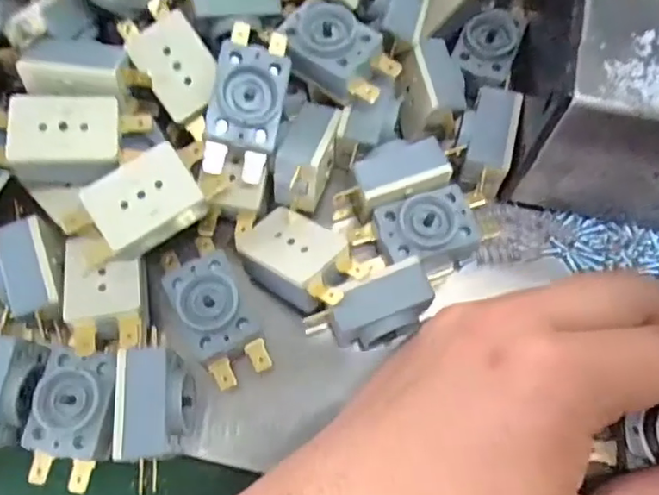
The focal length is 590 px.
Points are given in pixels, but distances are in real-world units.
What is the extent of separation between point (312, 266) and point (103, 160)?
84 mm

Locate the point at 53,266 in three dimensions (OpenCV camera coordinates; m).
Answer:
(-0.101, 0.007, 0.218)

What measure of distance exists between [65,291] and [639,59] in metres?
0.207

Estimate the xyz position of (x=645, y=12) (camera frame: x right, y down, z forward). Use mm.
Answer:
(102, -76, 192)

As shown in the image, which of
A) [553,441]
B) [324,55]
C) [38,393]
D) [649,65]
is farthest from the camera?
[324,55]

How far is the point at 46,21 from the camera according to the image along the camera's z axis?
227 millimetres

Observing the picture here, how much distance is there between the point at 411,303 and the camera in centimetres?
21.4

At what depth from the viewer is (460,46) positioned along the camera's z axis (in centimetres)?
26.3

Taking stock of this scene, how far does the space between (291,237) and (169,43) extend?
0.294 ft

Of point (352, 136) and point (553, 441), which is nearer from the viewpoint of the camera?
point (553, 441)

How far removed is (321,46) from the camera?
22.8cm

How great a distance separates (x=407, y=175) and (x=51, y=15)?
15.1 cm

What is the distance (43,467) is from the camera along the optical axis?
211 millimetres

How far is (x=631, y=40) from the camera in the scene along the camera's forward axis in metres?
0.188

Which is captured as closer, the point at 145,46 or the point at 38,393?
the point at 38,393

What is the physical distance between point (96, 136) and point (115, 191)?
0.022m

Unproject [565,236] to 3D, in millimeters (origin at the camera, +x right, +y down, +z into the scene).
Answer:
(99, -5, 248)

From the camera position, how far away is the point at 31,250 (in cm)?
22.1

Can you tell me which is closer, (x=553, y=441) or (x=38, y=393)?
(x=553, y=441)

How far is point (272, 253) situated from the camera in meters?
0.220

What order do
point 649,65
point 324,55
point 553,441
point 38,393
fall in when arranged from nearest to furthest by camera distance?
point 553,441
point 649,65
point 38,393
point 324,55

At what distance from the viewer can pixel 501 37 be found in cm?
26.3

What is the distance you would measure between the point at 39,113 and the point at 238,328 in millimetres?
106
